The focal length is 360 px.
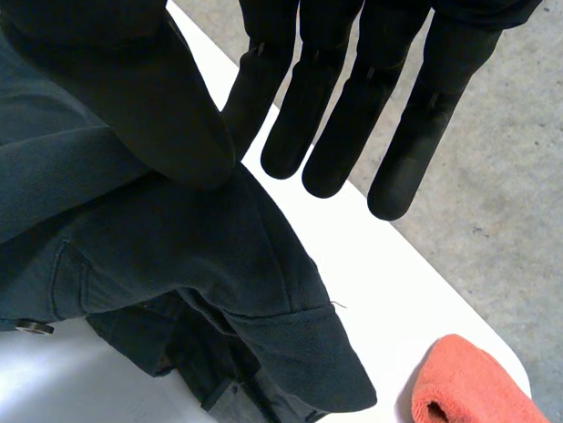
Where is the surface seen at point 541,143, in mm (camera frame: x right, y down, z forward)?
(401, -105, 552)

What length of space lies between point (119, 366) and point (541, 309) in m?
0.671

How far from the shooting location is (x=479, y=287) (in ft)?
2.161

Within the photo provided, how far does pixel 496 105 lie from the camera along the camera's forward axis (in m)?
0.567

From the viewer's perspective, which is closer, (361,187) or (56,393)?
(56,393)

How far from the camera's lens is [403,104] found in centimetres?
63.6

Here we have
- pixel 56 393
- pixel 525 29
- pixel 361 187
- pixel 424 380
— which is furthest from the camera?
pixel 361 187

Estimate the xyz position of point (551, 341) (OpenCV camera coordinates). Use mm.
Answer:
(468, 225, 625)

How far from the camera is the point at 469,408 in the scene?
1.120ft

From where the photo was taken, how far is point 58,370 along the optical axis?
235mm

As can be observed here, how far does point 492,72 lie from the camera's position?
1.833ft

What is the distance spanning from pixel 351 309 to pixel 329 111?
1.264ft

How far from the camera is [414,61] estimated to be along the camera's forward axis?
608 millimetres

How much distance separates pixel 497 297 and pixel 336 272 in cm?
32.7

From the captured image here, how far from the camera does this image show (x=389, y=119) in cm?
65.4

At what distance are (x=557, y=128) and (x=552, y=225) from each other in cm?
15.2

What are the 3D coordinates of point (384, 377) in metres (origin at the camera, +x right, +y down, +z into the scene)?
(0.141, 0.227, 0.491)

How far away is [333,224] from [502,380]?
0.308 metres

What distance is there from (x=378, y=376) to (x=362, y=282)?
0.455ft

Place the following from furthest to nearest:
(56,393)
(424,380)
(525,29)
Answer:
(525,29) → (424,380) → (56,393)

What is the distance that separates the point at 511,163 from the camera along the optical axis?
0.579m

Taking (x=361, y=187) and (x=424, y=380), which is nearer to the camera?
(x=424, y=380)
